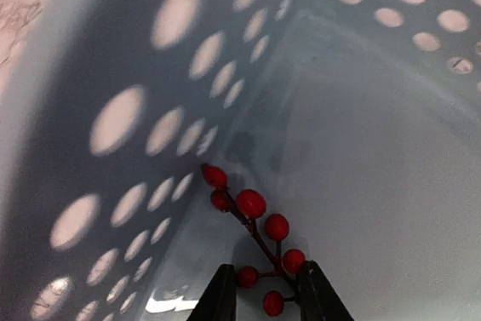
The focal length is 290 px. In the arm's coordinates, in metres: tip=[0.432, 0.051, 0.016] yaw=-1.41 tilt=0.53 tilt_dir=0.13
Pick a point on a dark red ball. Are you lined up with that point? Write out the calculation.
Dark red ball: at (277, 226)
Spot straight below the gripper: (268, 276)
Offset right in the image: about 0.003 m
Offset up in the image: about 0.020 m
Image right, in the arm's axes = (cos(yaw), sin(yaw)) = (cos(-1.41), sin(-1.41)) = (0.160, -0.987)
Image up, in the arm's axes = (-sin(yaw), cos(yaw)) = (0.987, 0.160)
Move = offset right * image right + offset up * image up = 0.003 * (0.160, -0.987) + 0.020 * (0.987, 0.160) = (0.020, 0.000) m
Target = tip + move = (0.432, 0.051) + (0.020, 0.000) = (0.452, 0.051) m
Length of the move = sqrt(0.020^2 + 0.000^2) = 0.02000 m
Lined up (within 0.02 m)? 0.02000 >= 0.02, so no
